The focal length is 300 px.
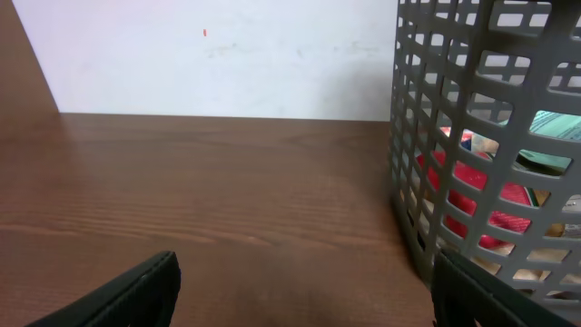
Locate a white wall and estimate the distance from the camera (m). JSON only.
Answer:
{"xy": [218, 54], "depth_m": 0.564}

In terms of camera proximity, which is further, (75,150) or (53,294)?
(75,150)

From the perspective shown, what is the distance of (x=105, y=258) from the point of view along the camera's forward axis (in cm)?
30.2

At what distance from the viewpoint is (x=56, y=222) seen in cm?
34.8

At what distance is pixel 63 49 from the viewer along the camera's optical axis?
0.573 metres

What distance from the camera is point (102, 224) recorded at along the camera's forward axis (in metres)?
0.344

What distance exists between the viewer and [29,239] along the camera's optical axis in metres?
0.324

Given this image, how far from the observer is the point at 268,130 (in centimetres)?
56.9

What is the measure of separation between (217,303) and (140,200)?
0.648 ft

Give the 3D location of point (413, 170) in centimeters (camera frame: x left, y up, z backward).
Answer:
(-11.5, -0.6, -28.0)

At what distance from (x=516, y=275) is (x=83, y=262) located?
386 mm

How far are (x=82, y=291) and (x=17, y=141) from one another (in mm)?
421

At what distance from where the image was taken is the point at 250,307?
0.258m

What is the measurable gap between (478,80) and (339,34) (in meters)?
0.422

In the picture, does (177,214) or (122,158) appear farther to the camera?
(122,158)

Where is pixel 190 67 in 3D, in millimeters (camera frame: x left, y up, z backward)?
(203, 190, -580)

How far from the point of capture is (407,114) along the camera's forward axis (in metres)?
0.290

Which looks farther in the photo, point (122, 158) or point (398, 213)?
point (122, 158)
